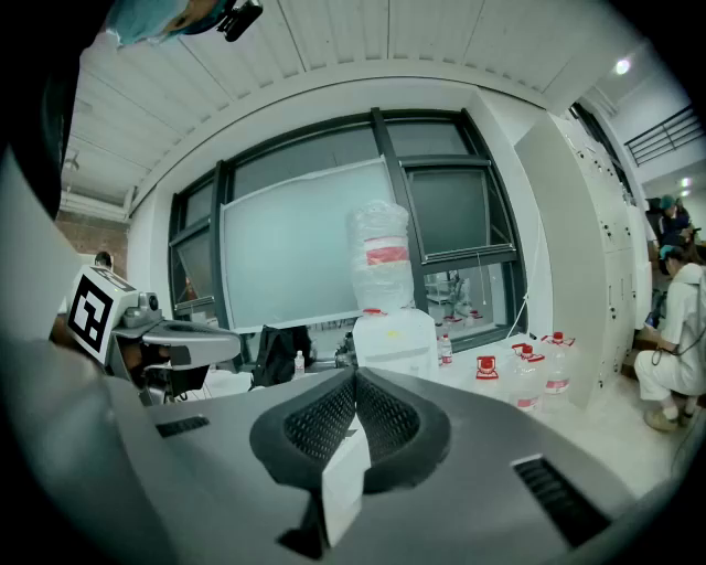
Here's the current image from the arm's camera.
From the lens, the point at 472,310 is about 5 ft away.
From the viewpoint of this photo, the point at 226,201 is 5 ft away.
Between the point at 467,193 and the point at 374,231, the greater distance from the camera belongs to the point at 467,193.
From the viewpoint of this photo, the point at 225,159 is 4 ft away.
